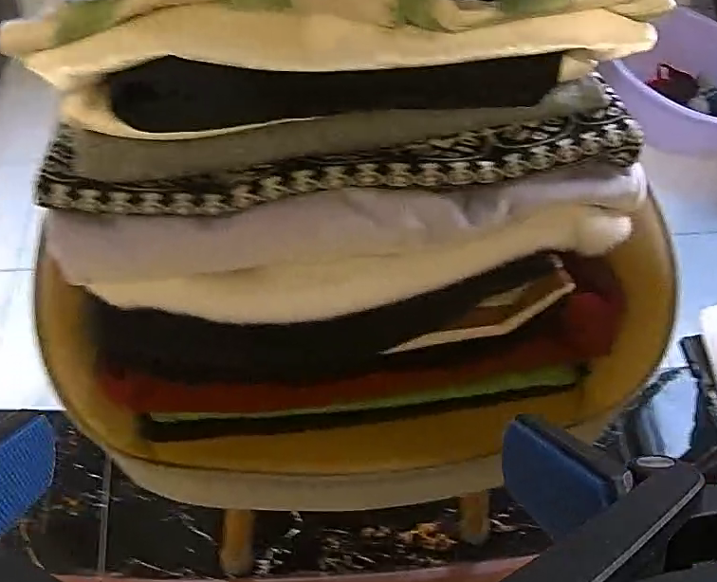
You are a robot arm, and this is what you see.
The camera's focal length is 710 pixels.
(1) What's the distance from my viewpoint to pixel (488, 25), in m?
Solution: Around 0.424 metres
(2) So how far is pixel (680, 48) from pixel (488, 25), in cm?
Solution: Around 154.8 centimetres
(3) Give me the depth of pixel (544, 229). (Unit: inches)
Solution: Around 20.2 inches
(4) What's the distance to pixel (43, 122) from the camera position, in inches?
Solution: Around 56.6 inches
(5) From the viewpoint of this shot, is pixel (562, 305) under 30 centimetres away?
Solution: Nope
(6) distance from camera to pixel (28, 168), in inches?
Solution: Around 53.5 inches
